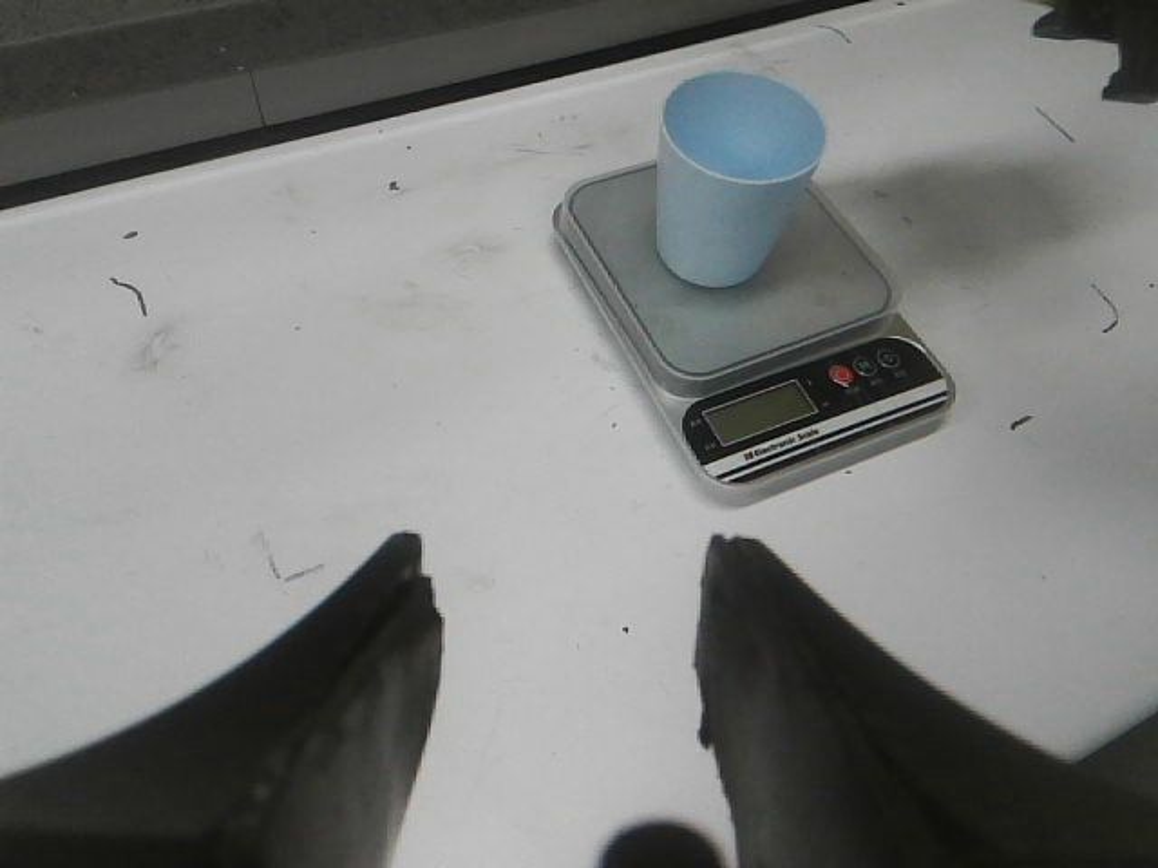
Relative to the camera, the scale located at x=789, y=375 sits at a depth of 44.3 cm.
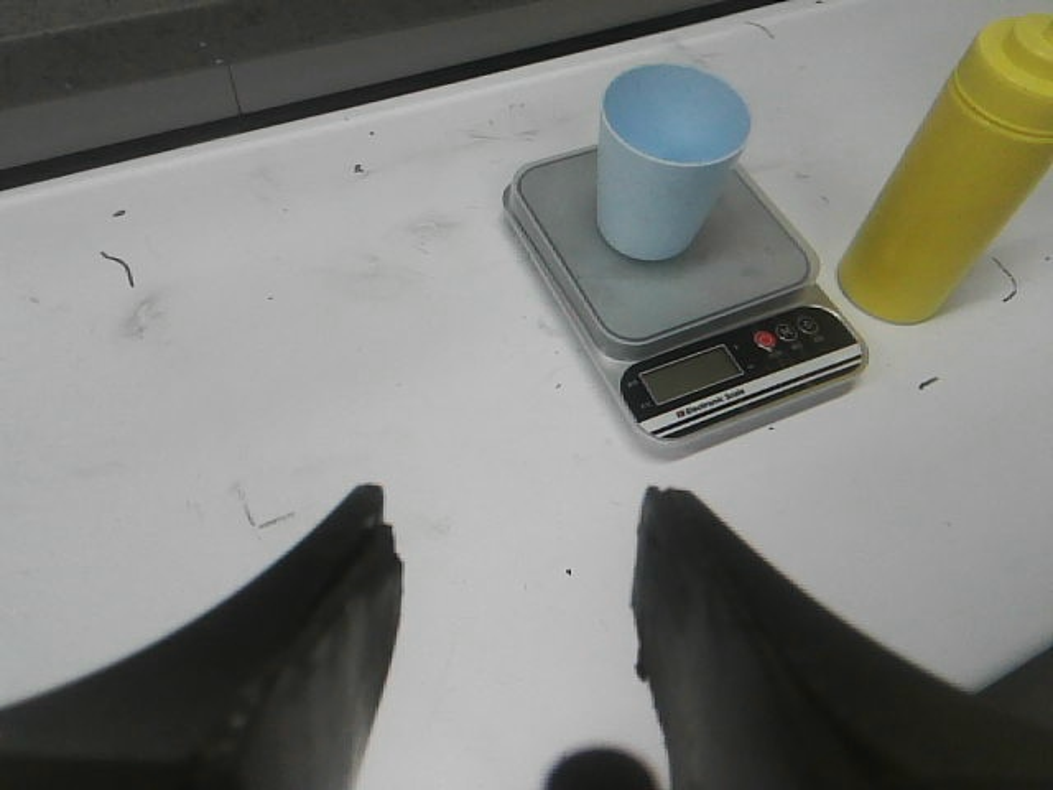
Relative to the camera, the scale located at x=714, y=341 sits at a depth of 44.4 cm.
